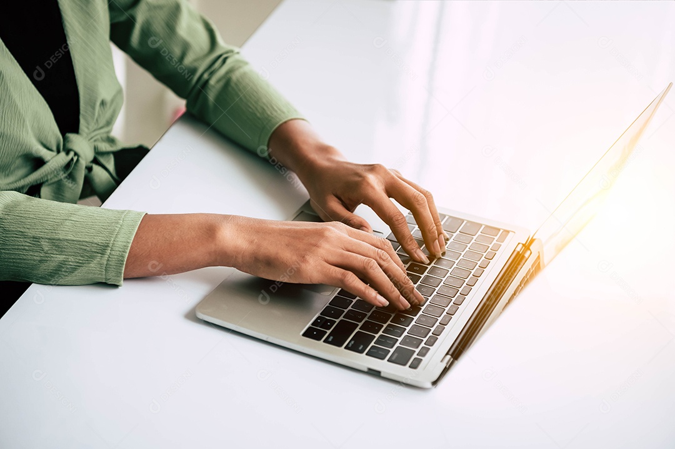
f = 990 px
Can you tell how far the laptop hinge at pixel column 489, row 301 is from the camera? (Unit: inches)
32.9in.
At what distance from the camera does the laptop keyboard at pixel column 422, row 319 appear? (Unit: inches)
31.7in.
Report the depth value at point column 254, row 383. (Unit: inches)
29.5in.
